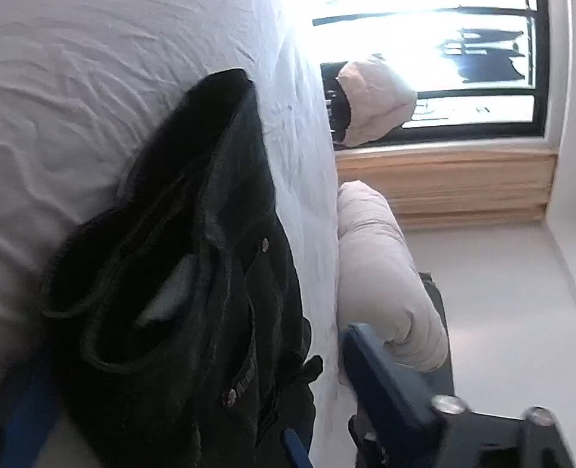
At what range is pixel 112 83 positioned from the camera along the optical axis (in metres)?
0.128

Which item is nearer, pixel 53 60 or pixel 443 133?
pixel 53 60

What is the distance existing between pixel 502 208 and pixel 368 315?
2.323 m

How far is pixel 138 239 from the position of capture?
116 millimetres

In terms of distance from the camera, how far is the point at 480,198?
9.167ft

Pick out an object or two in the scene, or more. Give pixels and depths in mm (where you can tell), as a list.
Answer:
- barred window (432, 22)
- pale duvet (384, 274): 1348 mm

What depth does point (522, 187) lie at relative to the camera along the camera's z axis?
8.780ft

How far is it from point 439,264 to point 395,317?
1.838 meters

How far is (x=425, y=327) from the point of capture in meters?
1.302

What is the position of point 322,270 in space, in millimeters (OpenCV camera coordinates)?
(75, 77, 780)

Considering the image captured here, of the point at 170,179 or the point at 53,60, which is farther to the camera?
the point at 170,179

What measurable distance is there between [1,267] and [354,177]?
2.810 m

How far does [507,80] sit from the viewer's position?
2.488 meters

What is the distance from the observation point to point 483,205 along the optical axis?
2.838 m

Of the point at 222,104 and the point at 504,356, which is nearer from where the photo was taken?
the point at 222,104

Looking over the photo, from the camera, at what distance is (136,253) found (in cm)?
11.3

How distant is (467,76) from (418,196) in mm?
1074

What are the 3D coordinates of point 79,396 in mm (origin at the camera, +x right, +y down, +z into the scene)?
(-64, 53, 95)
